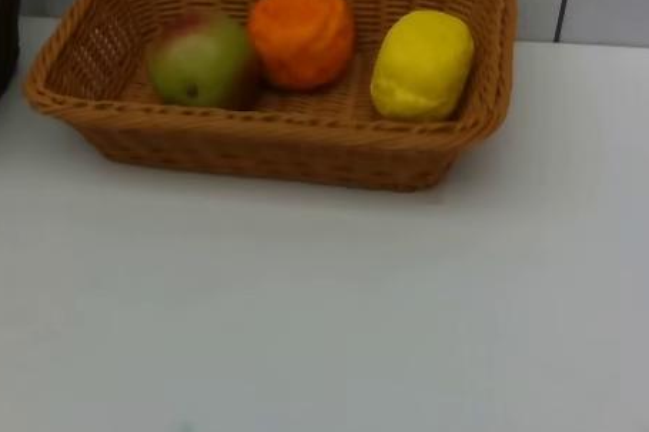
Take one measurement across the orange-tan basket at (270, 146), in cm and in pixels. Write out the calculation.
True size ~ 29.8 cm
Edge pixels: (34, 58), (510, 81)
Apparent size = sqrt((510 - 34)**2 + (81 - 58)**2) = 477 px
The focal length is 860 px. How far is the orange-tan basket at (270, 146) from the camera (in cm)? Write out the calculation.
Depth = focal length * true size / apparent size = 860 * 29.8 / 477 = 53.7 cm
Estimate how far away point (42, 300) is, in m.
0.515
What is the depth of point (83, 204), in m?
0.570
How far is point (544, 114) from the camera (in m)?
0.590
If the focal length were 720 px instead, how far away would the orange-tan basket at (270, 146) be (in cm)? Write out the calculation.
Depth = focal length * true size / apparent size = 720 * 29.8 / 477 = 45.0 cm
